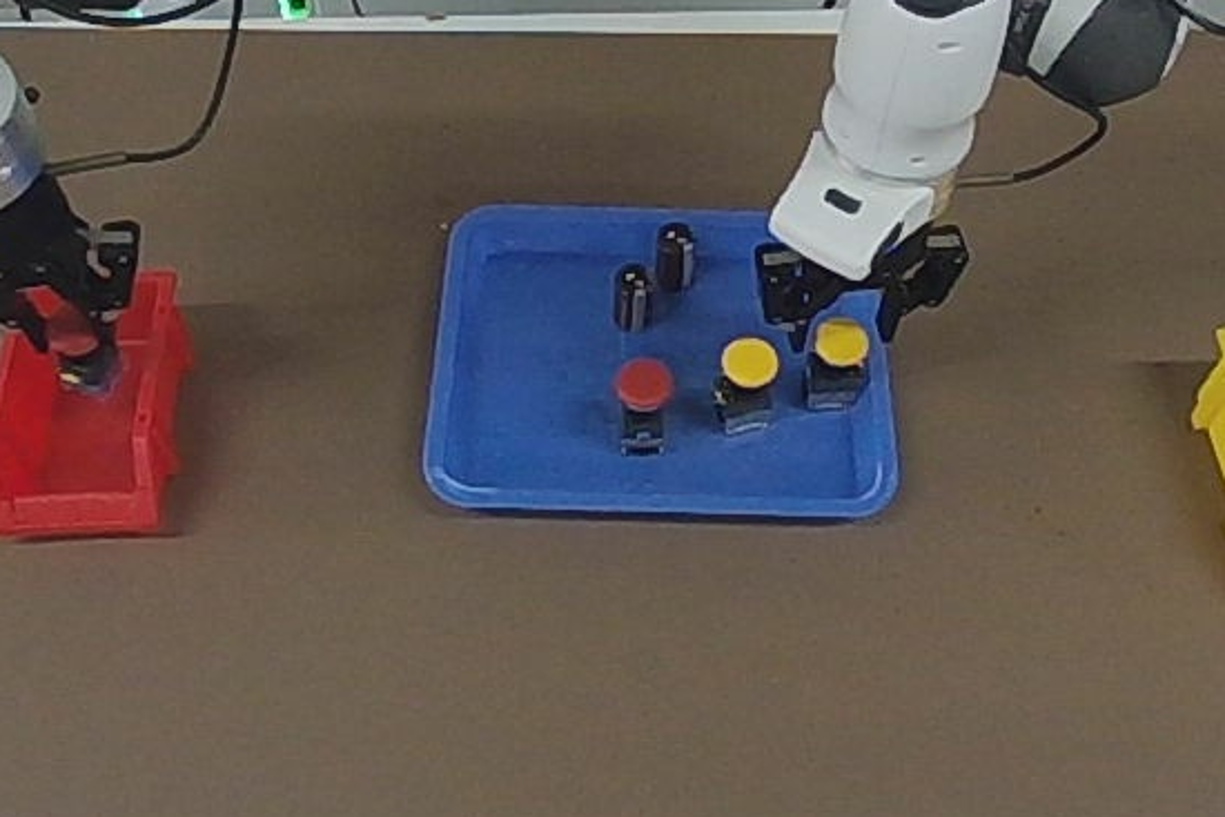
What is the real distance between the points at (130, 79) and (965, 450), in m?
0.773
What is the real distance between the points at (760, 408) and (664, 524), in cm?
11.2
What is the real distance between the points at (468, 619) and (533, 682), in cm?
6.2
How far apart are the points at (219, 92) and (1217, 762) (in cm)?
93.2
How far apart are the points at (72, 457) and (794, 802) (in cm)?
55.2
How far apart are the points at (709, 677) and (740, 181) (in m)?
0.427
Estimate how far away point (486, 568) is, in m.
0.938
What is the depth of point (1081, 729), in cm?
88.2
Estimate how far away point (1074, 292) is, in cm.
107.9
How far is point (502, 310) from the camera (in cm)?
106.0
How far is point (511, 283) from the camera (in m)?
1.074
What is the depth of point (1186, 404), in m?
1.016
